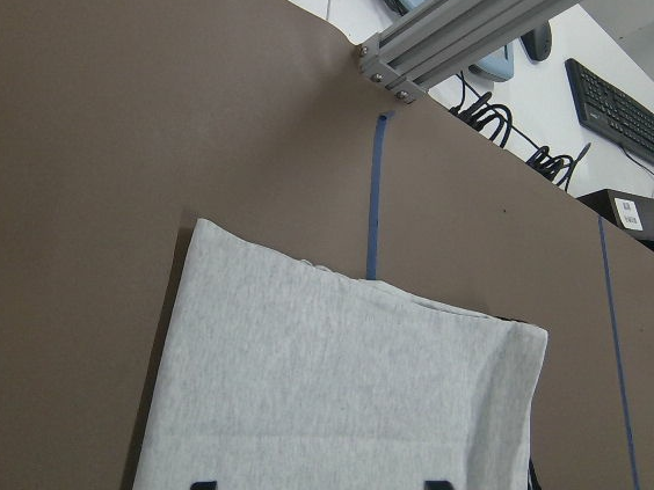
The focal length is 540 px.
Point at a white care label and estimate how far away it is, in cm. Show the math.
Location: (626, 206)
Edge pixels: (623, 199), (633, 229)
Apparent size = sqrt((633 - 623)**2 + (229 - 199)**2) = 32 px
Real size ~ 4.8 cm
Depth = focal length * real size / apparent size = 540 * 4.8 / 32 = 81.0 cm
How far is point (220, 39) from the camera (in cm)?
38.8
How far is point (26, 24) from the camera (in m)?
0.303
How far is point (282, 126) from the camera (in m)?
0.401
